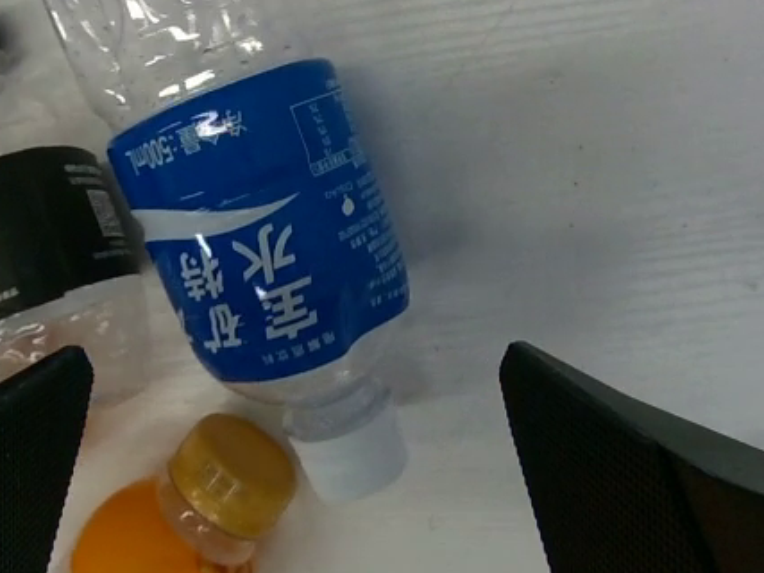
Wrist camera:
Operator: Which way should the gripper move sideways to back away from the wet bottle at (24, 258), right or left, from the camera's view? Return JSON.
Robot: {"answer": "right"}
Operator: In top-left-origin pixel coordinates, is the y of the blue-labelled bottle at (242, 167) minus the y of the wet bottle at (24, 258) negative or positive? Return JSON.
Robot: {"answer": "negative"}
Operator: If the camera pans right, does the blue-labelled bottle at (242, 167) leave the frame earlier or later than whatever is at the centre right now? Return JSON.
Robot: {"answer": "earlier"}
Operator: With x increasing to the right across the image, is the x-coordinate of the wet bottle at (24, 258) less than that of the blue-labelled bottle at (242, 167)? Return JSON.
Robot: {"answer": "yes"}
